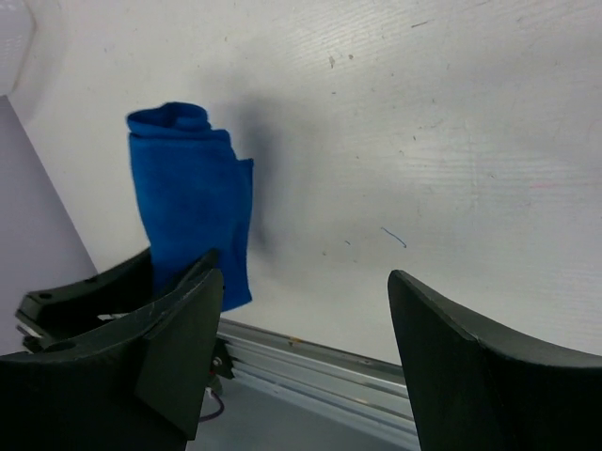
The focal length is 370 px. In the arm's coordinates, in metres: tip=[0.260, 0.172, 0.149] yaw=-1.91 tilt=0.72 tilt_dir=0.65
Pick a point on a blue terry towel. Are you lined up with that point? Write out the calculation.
Blue terry towel: at (193, 185)
Where the gripper would land if lowered straight down: (430, 177)
Gap right in the image ≈ -0.135 m
Gap up in the image ≈ -0.009 m
Image right, in the arm's axes = (cos(yaw), sin(yaw)) = (cos(-1.91), sin(-1.91)) = (-0.333, -0.943)
Image up, in the arm's axes = (-sin(yaw), cos(yaw)) = (0.943, -0.333)
Move = gap right · image right + gap up · image up = -0.135 · (-0.333, -0.943) + (-0.009) · (0.943, -0.333) = (0.036, 0.130) m
New position = tip + move = (0.260, 0.172) + (0.036, 0.130) = (0.296, 0.302) m
Distance to move = √(0.036² + 0.130²) = 0.135 m
Lined up (within 0.02 m)? 0.135 ≥ 0.02, so no
